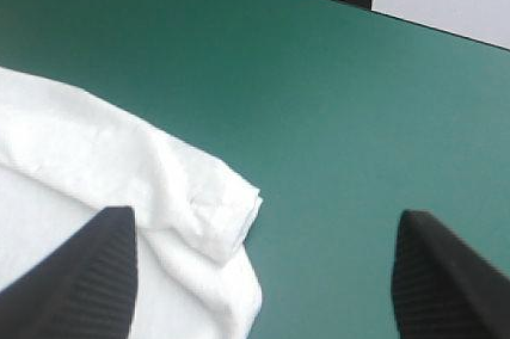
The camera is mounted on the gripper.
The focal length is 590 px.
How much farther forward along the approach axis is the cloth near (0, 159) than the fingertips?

24.5 cm.

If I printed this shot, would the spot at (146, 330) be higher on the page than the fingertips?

No.

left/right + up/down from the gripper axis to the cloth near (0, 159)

17.2 cm to the left, then 10.4 cm down.

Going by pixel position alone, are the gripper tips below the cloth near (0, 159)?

Yes.

